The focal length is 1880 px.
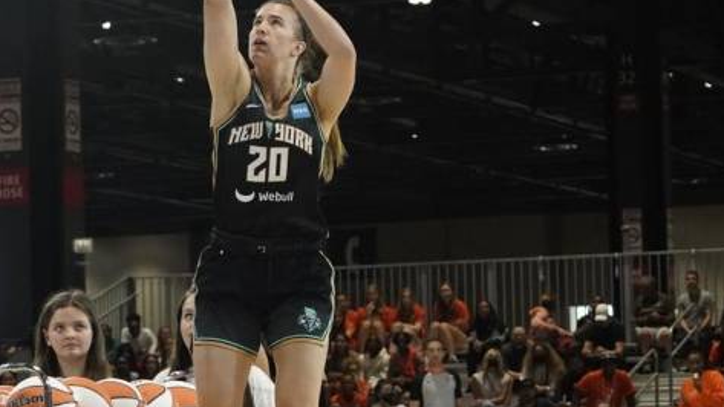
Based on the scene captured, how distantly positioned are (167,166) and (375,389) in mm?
29042

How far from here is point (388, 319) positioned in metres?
24.7

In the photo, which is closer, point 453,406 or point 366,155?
point 453,406

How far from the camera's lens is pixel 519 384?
22491 millimetres

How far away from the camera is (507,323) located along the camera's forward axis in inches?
1062

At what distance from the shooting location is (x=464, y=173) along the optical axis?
174ft

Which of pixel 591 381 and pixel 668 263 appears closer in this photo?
pixel 591 381

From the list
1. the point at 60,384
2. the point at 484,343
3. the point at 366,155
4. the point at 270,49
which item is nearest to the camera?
the point at 270,49

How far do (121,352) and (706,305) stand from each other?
746 centimetres

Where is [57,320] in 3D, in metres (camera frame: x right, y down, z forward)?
(-1.20, 0.46, 7.41)

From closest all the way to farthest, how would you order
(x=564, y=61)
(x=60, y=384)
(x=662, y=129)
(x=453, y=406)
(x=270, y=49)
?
(x=270, y=49), (x=60, y=384), (x=453, y=406), (x=662, y=129), (x=564, y=61)

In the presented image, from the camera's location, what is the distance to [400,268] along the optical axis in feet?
88.1

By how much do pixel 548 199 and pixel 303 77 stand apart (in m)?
52.5

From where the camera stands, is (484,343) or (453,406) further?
(484,343)

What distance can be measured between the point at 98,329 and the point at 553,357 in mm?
15758

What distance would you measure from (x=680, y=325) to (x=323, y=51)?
61.1 ft

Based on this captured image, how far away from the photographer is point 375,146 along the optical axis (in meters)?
47.0

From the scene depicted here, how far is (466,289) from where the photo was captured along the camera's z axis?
1106 inches

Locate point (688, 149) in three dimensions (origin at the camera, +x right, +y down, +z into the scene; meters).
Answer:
(8.28, -1.38, 48.22)

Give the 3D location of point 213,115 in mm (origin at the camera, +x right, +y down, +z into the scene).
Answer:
(-446, -265, 5641)

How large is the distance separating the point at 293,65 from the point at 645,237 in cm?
2639

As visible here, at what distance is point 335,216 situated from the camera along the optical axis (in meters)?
59.9

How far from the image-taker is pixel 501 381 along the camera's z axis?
22247mm
